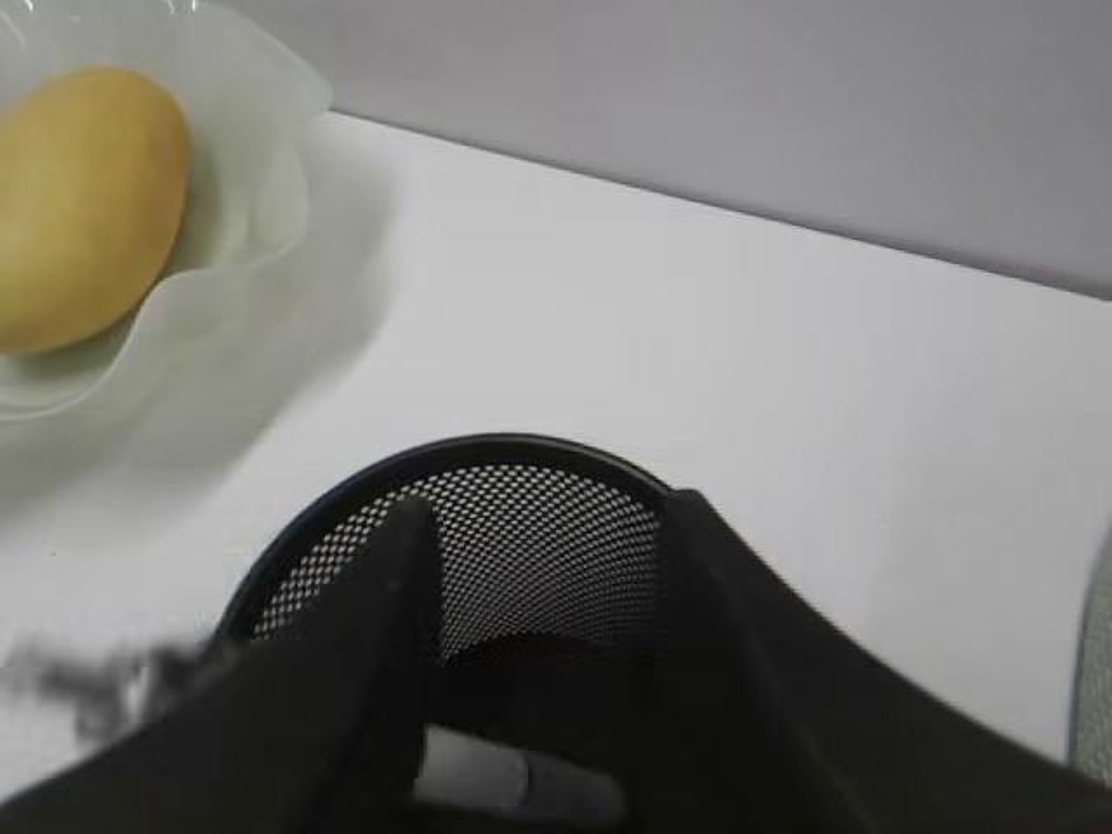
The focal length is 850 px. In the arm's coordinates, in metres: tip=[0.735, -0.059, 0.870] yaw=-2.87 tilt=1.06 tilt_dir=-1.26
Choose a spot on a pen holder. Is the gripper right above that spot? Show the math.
Pen holder: at (522, 504)
Spot straight below the gripper: (573, 724)
Gap right in the picture: about -0.007 m
Gap up in the picture: about 0.027 m
Picture right, in the arm's axes = (cos(yaw), sin(yaw)) = (cos(-2.87), sin(-2.87)) = (-0.963, -0.268)
Picture up, in the arm's axes = (-sin(yaw), cos(yaw)) = (0.268, -0.963)
Move = gap right * picture right + gap up * picture up = -0.007 * (-0.963, -0.268) + 0.027 * (0.268, -0.963) = (0.014, -0.024) m
New position = tip + move = (0.735, -0.059) + (0.014, -0.024) = (0.749, -0.083) m
Distance to move = sqrt(0.014^2 + (-0.024)^2) = 0.028 m
Lined up (within 0.02 m)? 0.028 >= 0.02, so no
